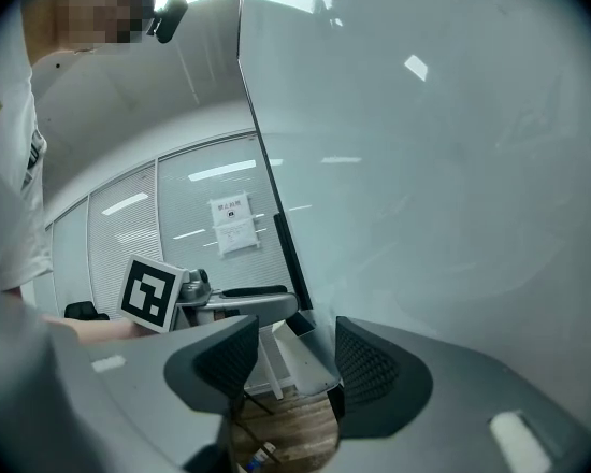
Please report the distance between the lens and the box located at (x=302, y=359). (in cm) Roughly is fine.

16 cm.

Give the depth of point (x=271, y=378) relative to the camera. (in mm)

983 mm.

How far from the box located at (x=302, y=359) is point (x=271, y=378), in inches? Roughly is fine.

50 in.

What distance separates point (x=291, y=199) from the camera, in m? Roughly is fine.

0.22 m.

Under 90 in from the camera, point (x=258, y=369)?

Yes.

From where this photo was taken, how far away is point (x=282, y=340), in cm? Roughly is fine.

17 cm.

